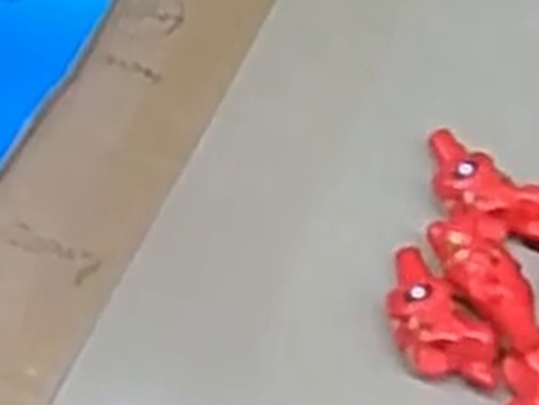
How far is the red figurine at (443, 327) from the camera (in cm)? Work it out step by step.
Opposite edges: (394, 268), (498, 382)
Physical span: about 3.5 cm
Span in pixels = sqrt((498 - 394)^2 + (382 - 268)^2) = 154 px
Focal length: about 1410 px
Depth = focal length * physical span / span in pixels = 1410 * 3.5 / 154 = 32.0 cm
